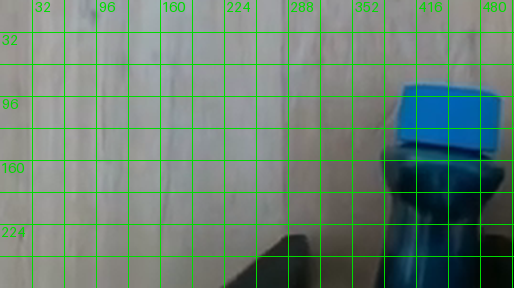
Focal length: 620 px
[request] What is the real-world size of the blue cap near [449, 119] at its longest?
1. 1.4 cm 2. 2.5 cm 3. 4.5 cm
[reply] 1. 1.4 cm
